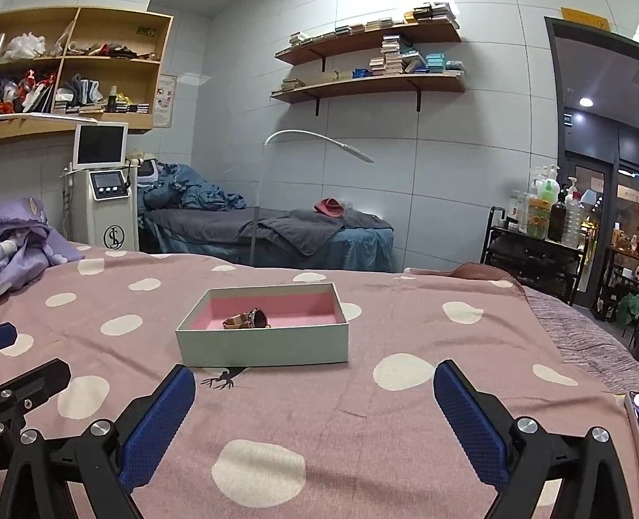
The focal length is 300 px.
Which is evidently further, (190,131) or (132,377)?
(190,131)

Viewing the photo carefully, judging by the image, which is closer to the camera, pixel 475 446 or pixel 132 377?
pixel 475 446

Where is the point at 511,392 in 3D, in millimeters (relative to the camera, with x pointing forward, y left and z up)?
(237, -196, -131)

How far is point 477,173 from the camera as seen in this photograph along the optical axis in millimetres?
1261

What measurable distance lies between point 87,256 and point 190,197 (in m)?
1.37

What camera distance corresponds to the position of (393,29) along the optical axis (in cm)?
119.5

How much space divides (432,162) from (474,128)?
29.0 centimetres

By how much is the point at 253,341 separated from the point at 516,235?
0.85m

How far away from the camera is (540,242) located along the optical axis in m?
0.74

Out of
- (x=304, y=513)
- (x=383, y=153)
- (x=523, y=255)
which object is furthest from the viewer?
(x=383, y=153)

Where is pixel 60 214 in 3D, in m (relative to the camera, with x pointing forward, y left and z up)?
(1.254, 1.508, 0.296)

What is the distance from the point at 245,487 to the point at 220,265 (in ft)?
1.95

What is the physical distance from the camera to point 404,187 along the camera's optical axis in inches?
59.66

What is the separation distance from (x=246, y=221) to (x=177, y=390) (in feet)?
4.04

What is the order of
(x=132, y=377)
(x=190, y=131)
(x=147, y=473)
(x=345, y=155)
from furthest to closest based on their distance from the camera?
(x=190, y=131), (x=345, y=155), (x=132, y=377), (x=147, y=473)

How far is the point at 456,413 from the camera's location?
85 millimetres

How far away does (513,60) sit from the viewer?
3.266 feet

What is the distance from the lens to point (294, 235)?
1.09 m

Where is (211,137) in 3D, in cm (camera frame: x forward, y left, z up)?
(257.1, 101.8, 118.0)

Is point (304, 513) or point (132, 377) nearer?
point (304, 513)

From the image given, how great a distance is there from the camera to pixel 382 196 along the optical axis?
160.7cm

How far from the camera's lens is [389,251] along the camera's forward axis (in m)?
1.35

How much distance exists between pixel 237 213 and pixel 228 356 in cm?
156.4
